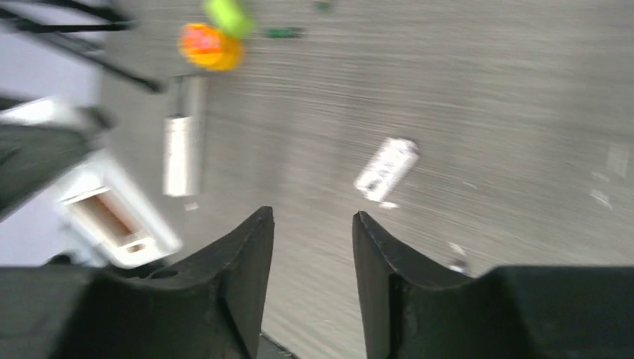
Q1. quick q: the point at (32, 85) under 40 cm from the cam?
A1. Nope

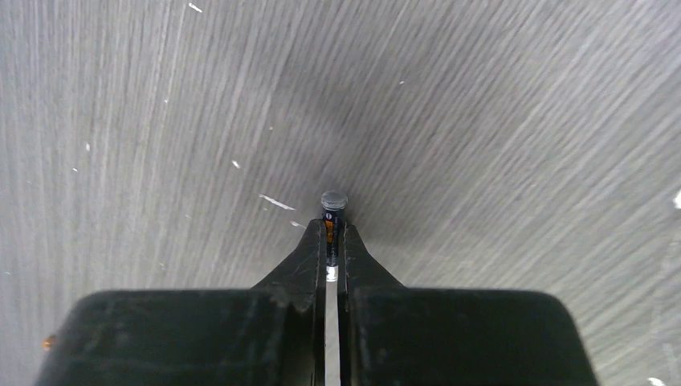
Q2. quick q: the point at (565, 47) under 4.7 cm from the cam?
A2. Nope

